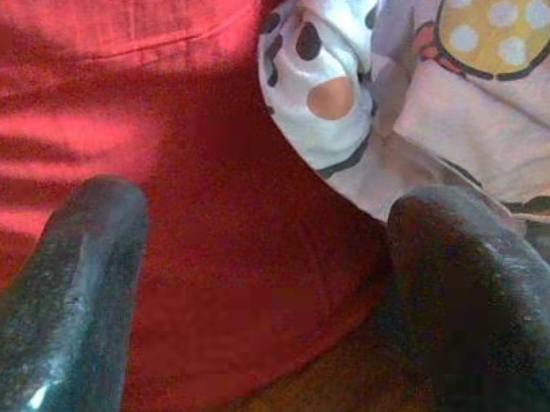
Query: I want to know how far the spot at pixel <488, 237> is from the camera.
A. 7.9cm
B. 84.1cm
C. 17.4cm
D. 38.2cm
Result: A
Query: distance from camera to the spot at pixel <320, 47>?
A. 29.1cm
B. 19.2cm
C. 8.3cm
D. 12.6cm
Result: A
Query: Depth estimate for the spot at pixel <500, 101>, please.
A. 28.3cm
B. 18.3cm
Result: A
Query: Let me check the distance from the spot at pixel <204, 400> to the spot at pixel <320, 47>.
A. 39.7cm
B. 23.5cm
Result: A
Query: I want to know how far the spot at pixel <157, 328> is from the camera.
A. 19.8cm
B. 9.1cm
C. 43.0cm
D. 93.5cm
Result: C
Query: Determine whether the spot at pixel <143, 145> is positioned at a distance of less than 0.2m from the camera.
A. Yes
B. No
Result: B
